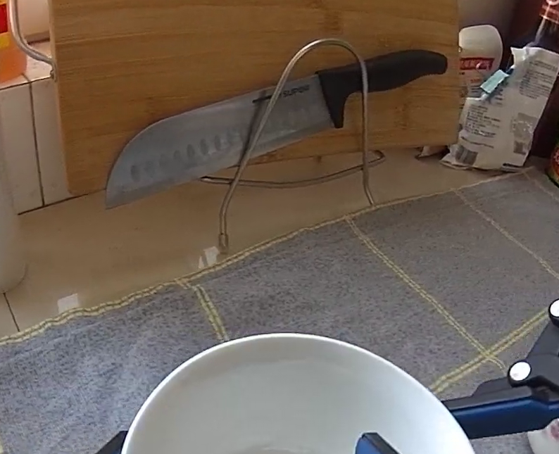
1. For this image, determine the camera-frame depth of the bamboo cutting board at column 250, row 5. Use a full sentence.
From where the picture was taken, the bamboo cutting board at column 250, row 5 is about 35.0 centimeters away.
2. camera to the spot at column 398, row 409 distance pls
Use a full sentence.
Measured from the camera, the spot at column 398, row 409 is 16.3 centimeters away.
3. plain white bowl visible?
Yes.
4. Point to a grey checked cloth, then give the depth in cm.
column 434, row 267, 40.7 centimeters
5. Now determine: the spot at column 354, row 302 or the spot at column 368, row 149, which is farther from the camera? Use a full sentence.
Of the spot at column 354, row 302 and the spot at column 368, row 149, the one with the larger depth is the spot at column 368, row 149.
